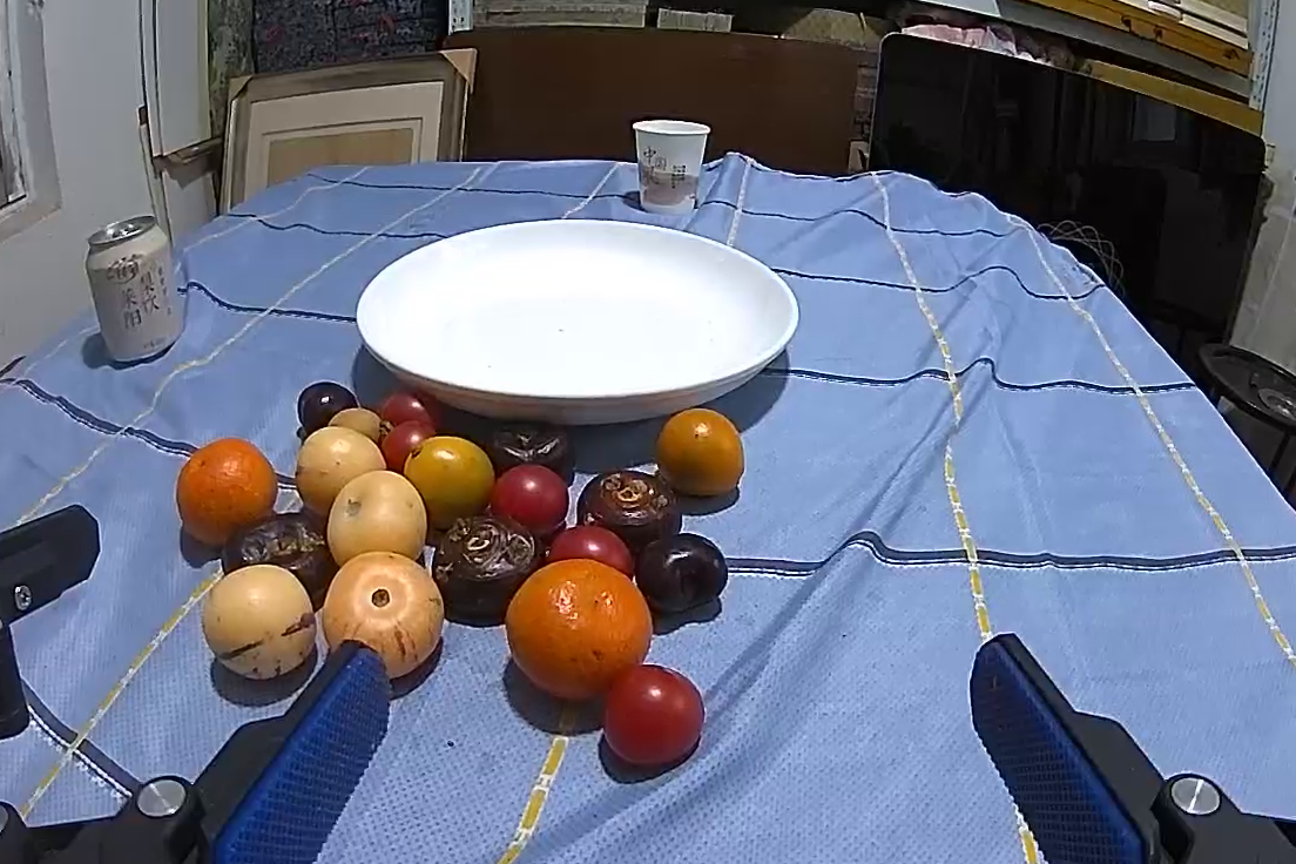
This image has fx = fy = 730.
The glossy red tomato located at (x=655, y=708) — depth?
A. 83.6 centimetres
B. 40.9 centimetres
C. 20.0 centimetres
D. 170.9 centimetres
C
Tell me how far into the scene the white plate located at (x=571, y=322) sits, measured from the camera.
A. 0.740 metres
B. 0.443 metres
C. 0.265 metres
B
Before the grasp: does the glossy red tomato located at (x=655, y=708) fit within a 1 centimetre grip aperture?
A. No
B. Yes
A
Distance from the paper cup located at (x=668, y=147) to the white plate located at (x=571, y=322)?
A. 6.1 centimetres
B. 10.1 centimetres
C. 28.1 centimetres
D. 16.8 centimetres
C
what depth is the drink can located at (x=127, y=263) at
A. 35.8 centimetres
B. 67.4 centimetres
A
